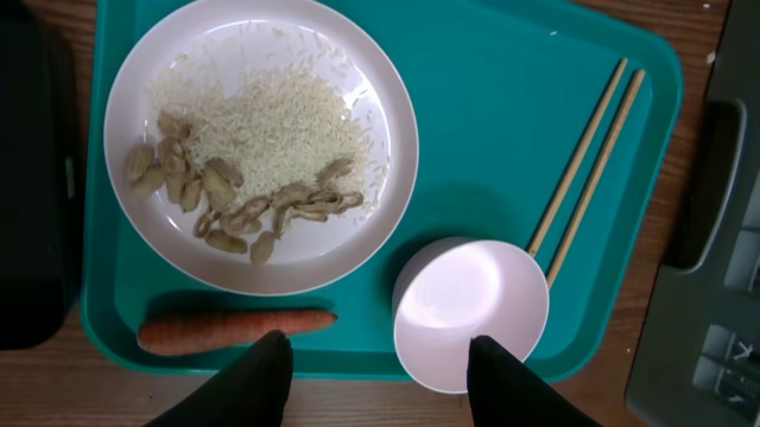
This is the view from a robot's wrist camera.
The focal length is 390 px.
Operator: In a horizontally flipped print of this photo, which half, right or left, should you tell a friend to check for the part of the white plate at (235, 34)?
Robot: right
Operator: Which side should I shove the carrot from, left or right, so it slides out of the frame across the closer side edge?
Robot: right
Operator: Suppose the planner mirrors the frame horizontally. Which side, left or right, holds the carrot?
Robot: right
